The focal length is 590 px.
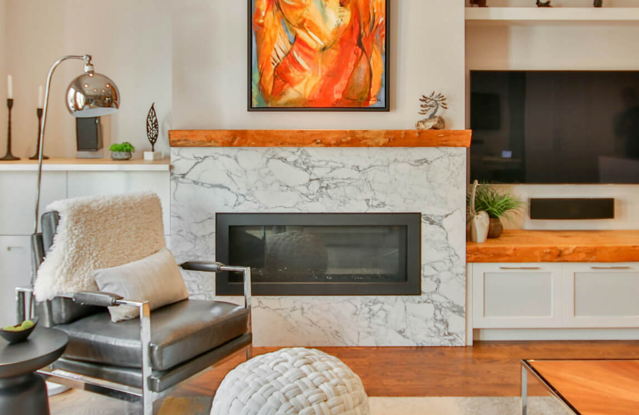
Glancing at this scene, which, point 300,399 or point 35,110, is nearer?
point 300,399

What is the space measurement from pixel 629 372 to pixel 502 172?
2.05m

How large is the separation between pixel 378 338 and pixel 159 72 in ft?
7.47

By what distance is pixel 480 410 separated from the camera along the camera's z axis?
2.72 m

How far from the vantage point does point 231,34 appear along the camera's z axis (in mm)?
3504

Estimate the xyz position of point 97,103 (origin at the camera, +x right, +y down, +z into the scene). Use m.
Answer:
(-1.08, -0.51, 2.85)

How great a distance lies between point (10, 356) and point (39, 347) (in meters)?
0.11

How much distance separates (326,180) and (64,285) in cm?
159

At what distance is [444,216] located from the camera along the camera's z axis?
11.8 feet

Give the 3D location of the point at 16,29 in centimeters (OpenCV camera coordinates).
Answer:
(-205, -121, 395)

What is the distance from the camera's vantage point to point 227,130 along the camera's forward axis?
3464mm

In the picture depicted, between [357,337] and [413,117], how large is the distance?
4.51 feet

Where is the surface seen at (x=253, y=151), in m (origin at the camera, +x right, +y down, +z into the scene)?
(-0.39, -0.34, 3.52)

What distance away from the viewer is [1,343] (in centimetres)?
217

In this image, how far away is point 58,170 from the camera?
3457mm

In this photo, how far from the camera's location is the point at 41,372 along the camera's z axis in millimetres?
2541

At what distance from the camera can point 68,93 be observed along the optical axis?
2.87m

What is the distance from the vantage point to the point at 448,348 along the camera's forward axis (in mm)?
3608

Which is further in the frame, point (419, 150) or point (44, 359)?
point (419, 150)

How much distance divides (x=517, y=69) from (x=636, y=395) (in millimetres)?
2598

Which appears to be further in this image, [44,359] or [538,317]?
[538,317]
